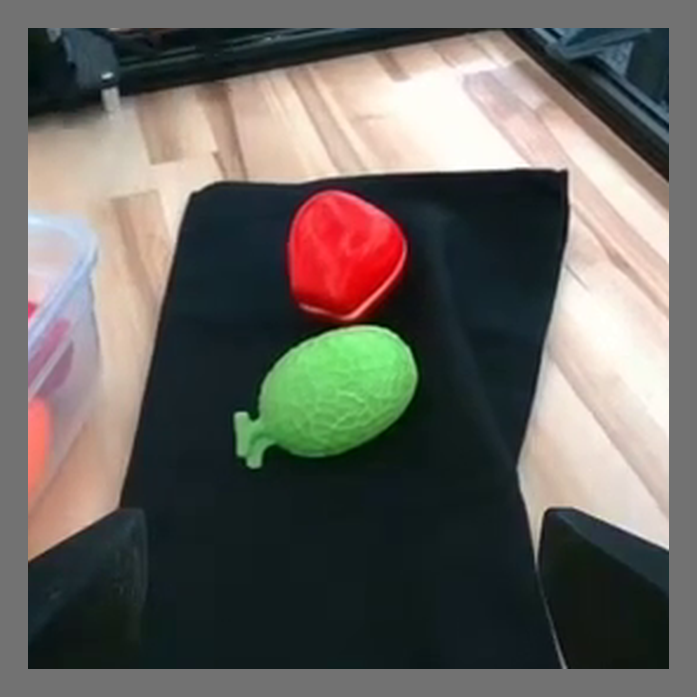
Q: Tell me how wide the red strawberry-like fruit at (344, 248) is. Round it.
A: 6 cm
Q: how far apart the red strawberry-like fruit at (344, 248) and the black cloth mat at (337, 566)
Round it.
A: 15 cm
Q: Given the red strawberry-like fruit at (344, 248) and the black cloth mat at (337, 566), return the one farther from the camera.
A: The red strawberry-like fruit
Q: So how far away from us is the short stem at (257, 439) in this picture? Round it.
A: 32 cm
